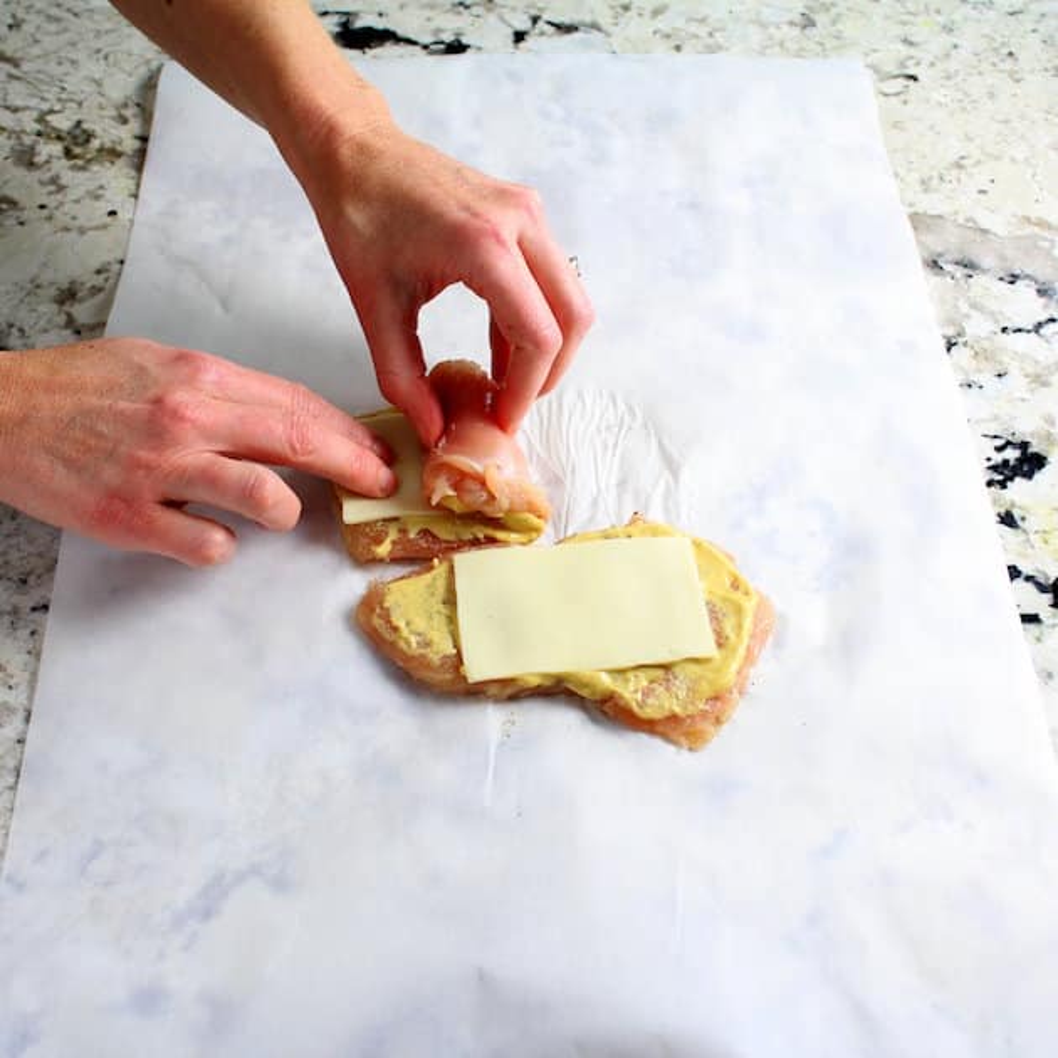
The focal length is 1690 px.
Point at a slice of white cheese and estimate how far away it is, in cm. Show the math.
Position in the image: (580, 607)
Opposite edges: (459, 613), (704, 600)
Apparent size = sqrt((704 - 459)^2 + (613 - 600)^2) = 245 px
Real size ≈ 9.6 cm
Depth = focal length * real size / apparent size = 1690 * 9.6 / 245 = 66.2 cm
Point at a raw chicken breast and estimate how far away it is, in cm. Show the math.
Position in the image: (476, 450)
Opposite edges: (444, 361), (499, 516)
Apparent size = sqrt((499 - 444)^2 + (516 - 361)^2) = 164 px
Real size ≈ 6.6 cm
Depth = focal length * real size / apparent size = 1690 * 6.6 / 164 = 68.0 cm
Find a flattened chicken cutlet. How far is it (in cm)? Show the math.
Position in the image: (622, 692)
Opposite edges: (360, 625), (753, 662)
Apparent size = sqrt((753 - 360)^2 + (662 - 625)^2) = 395 px
Real size ≈ 15.3 cm
Depth = focal length * real size / apparent size = 1690 * 15.3 / 395 = 65.5 cm
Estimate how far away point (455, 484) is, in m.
0.677
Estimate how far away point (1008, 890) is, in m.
0.621
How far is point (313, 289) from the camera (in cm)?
77.8
